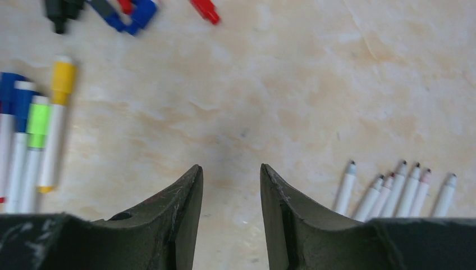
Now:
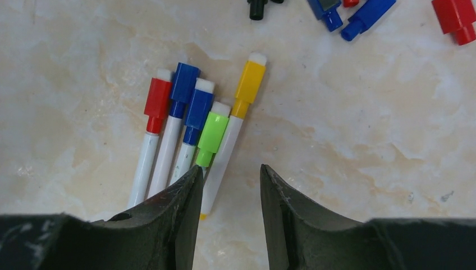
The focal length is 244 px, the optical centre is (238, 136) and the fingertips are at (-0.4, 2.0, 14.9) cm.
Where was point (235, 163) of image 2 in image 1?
[68, 141]
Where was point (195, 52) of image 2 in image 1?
[20, 65]
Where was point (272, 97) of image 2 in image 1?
[88, 86]
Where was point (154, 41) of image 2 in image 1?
out of view
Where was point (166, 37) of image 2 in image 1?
out of view
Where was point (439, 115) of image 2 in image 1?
[219, 74]
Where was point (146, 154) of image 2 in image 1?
out of view
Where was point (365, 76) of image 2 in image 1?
[156, 58]
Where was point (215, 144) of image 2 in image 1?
[43, 128]
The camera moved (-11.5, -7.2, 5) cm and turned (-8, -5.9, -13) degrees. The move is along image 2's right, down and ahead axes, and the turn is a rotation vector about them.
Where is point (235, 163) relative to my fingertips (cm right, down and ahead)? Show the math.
In image 1: (68, 141)
Lens distortion: small
Without the rotation = (68, 141) rotated by (8, 5.9, 13) degrees = (107, 74)
Parallax in x = 107 - 235 = -128 px
Pixels from centre = 107 - 238 = -131 px
Depth = (focal length · move right - pixels from centre · move ahead) / parallax = (244 · (-11.5) - (-131) · 5) / (-128) = (-2806 - (-655)) / (-128) = -2151 / (-128) = 16.8 cm
Right of the camera = (x - centre x) · depth / focal length = (235 - 238) · 16.8 / 244 = -0.2 cm
Down from the camera = (y - centre y) · depth / focal length = (163 - 136) · 16.8 / 244 = 1.9 cm
From the fingertips = (right, down, depth) - fingertips = (-0.2, 1.9, 16.8) - (-0.4, 2.0, 14.9) = (0.2, -0.1, 1.9) cm
Would closing now pinch that exact spot? maybe
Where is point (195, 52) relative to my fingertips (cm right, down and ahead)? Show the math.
In image 1: (20, 65)
Lens distortion: small
Without the rotation = (20, 65) rotated by (8, 5.9, 13) degrees = (74, -11)
Parallax in x = 74 - 195 = -121 px
Pixels from centre = 74 - 238 = -164 px
Depth = (focal length · move right - pixels from centre · move ahead) / parallax = (244 · (-11.5) - (-164) · 5) / (-121) = (-2806 - (-820)) / (-121) = -1986 / (-121) = 16.4 cm
Right of the camera = (x - centre x) · depth / focal length = (195 - 238) · 16.4 / 244 = -2.9 cm
Down from the camera = (y - centre y) · depth / focal length = (52 - 136) · 16.4 / 244 = -5.6 cm
From the fingertips = (right, down, depth) - fingertips = (-2.9, -5.6, 16.4) - (-0.4, 2.0, 14.9) = (-2.5, -7.6, 1.5) cm
Would closing now pinch that exact spot? no
